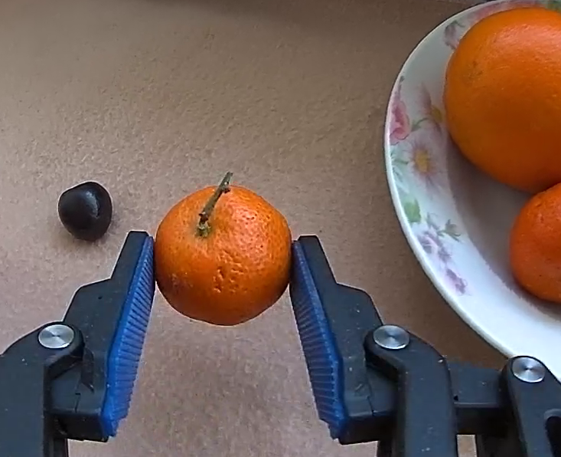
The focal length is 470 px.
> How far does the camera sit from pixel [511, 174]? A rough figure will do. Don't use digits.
Fourteen centimetres
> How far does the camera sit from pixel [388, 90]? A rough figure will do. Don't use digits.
Twenty centimetres
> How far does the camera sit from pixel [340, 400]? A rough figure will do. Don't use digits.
Eight centimetres
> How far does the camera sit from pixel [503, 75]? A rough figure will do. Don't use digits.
Thirteen centimetres
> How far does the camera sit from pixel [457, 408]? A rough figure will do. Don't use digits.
Eight centimetres
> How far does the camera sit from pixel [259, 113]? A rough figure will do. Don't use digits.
Twenty-one centimetres
